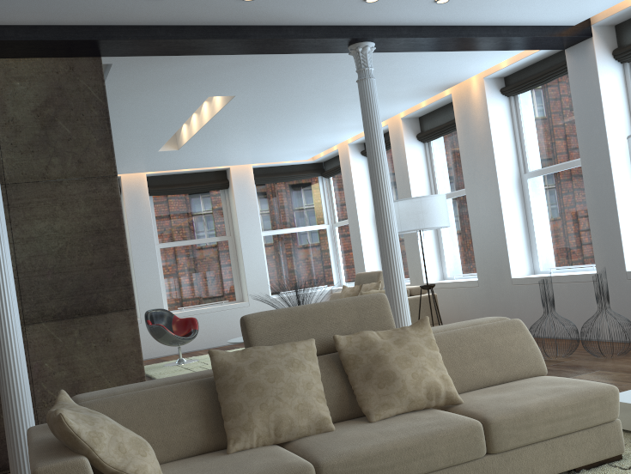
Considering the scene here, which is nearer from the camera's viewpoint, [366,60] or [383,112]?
[366,60]

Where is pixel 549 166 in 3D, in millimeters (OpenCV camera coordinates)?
(2605, -788, 8366)

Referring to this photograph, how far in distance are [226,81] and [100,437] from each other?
511cm

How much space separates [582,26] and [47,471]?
621 centimetres

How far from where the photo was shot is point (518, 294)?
28.0 feet

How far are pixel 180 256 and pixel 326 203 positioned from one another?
2.87 metres

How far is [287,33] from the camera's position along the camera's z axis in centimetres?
593

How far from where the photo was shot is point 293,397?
11.0 ft

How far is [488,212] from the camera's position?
8921 mm

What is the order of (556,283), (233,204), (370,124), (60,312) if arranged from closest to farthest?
(60,312), (370,124), (556,283), (233,204)

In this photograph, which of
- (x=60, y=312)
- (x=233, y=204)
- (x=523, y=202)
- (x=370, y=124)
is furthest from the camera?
(x=233, y=204)

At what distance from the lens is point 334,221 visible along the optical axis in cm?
1408

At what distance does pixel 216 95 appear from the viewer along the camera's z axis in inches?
311

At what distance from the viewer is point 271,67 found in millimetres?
7085

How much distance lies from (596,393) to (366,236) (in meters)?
8.88

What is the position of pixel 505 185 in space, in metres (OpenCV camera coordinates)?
(2.19, -0.60, 8.70)

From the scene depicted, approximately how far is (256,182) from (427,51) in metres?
7.08

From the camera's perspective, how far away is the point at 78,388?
18.3 ft

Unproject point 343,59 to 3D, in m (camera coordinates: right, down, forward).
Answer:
(0.27, -1.65, 7.13)

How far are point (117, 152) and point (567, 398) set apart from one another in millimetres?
8116

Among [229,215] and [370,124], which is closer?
[370,124]

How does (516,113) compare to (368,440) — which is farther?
(516,113)

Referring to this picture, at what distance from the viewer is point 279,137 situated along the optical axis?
10875 mm
